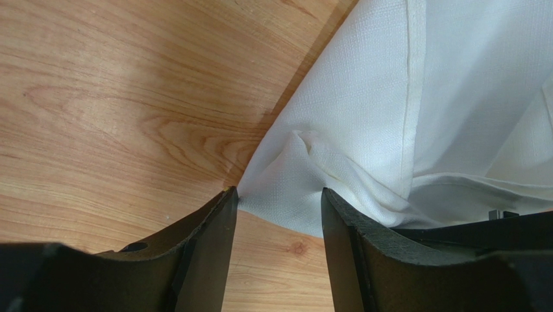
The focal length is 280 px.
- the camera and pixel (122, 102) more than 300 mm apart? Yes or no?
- no
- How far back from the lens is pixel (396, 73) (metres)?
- About 0.164 m.
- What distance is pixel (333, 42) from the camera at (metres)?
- Estimated at 0.149 m.
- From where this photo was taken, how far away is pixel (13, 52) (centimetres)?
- Its depth is about 10.9 cm.
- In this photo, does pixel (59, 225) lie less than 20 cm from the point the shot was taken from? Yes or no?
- yes
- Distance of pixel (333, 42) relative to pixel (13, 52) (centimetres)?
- I'd say 14.0 cm.
